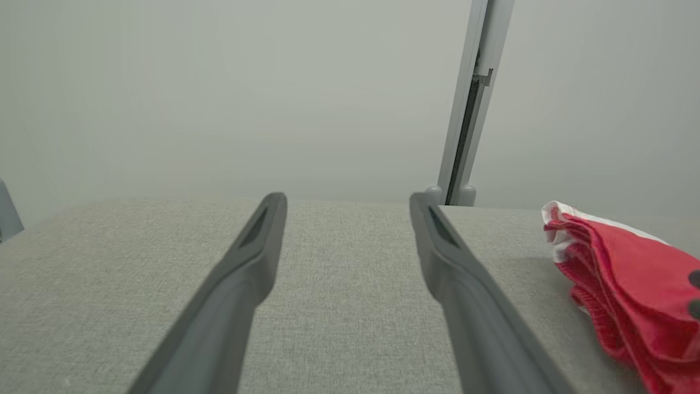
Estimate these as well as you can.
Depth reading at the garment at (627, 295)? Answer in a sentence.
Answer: The estimated depth of the garment at (627, 295) from the camera is 8.6 in.
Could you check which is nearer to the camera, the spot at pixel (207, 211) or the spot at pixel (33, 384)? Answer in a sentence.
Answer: For the spot at pixel (207, 211) versus the spot at pixel (33, 384), closer to the camera is the spot at pixel (33, 384).
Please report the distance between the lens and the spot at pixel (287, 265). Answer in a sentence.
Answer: Relative to the camera, the spot at pixel (287, 265) sits at a depth of 11.8 in.
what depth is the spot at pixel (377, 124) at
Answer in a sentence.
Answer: In this image, the depth of the spot at pixel (377, 124) is roughly 28.0 in.
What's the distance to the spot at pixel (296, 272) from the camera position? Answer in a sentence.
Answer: Measured from the camera, the spot at pixel (296, 272) is 11.5 in away.
